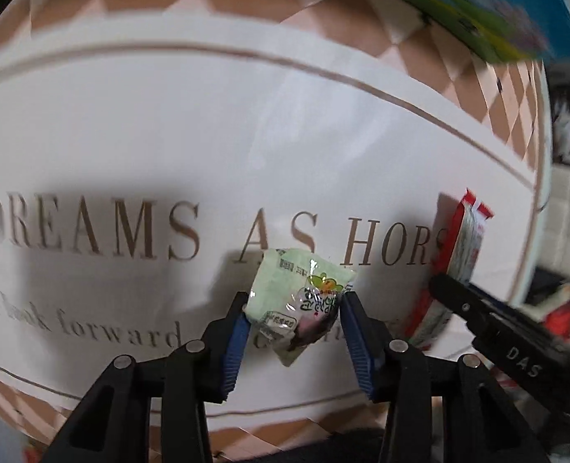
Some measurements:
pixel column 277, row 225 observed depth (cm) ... 12.9
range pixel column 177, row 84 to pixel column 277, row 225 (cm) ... 8.7
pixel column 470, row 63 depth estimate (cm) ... 14.6
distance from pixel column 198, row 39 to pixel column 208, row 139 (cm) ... 5.5
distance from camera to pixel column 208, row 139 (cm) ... 10.9
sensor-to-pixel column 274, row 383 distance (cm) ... 16.1
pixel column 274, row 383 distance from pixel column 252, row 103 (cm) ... 17.9
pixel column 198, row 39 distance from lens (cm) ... 9.3
